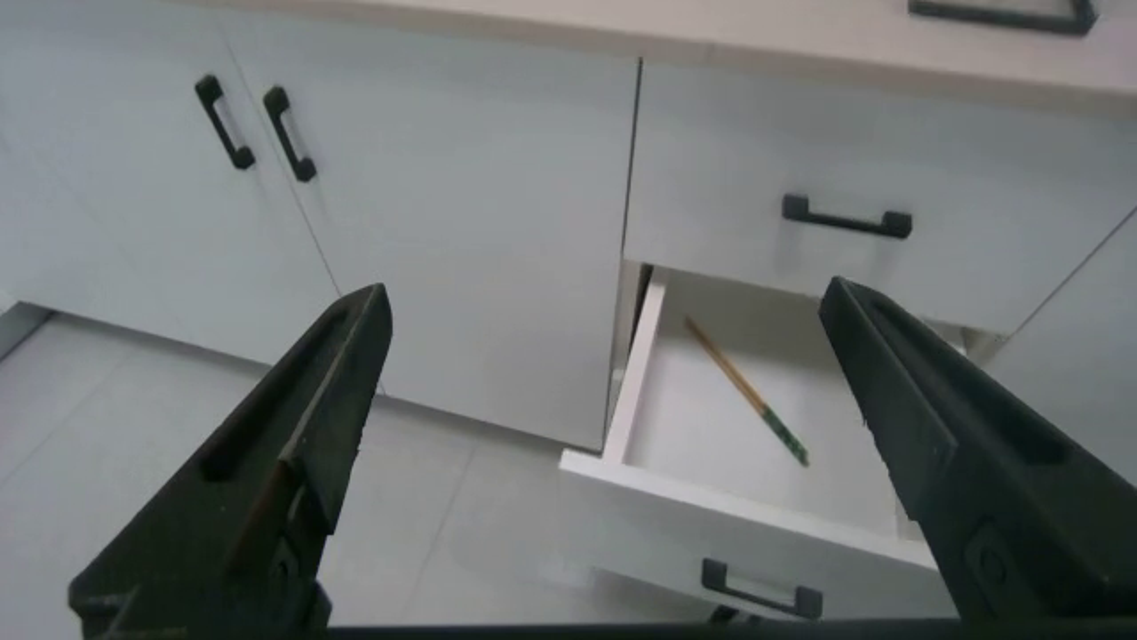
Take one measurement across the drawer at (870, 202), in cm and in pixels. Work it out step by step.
Real size ≈ 37.6 cm
Edge pixels: (632, 172), (1108, 232)
Size in the image = √((1108 - 632)² + (232 - 172)²) = 480 px
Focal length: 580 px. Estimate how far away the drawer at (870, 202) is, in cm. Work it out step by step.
Distance from the camera = focal length × real size / size in the image = 580 × 37.6 / 480 = 45.4 cm
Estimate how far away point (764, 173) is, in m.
0.487
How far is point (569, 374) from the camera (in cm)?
79.8
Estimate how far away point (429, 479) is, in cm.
102.4
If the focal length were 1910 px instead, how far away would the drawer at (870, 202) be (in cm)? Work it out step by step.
Distance from the camera = focal length × real size / size in the image = 1910 × 37.6 / 480 = 149.6 cm
